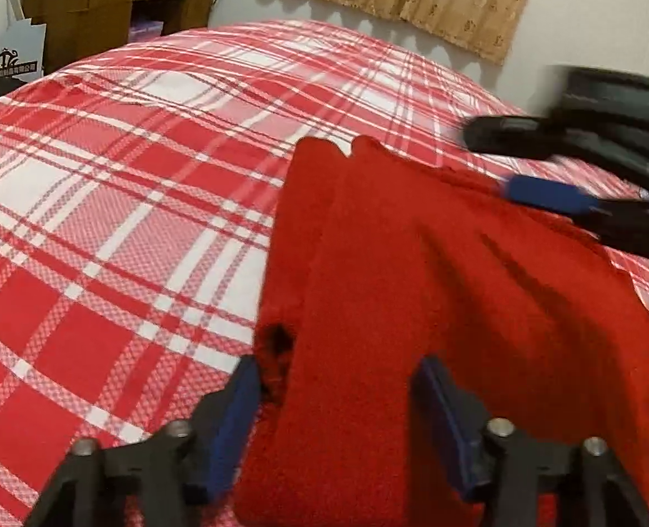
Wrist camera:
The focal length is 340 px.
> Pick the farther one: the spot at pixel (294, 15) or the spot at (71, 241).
spot at pixel (294, 15)
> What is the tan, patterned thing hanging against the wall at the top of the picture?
A curtain
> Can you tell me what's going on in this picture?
Black and blue gripper fingers are positioned around a folded red cloth lying on a red and white plaid surface, with a pale wall and a patterned curtain in the background.
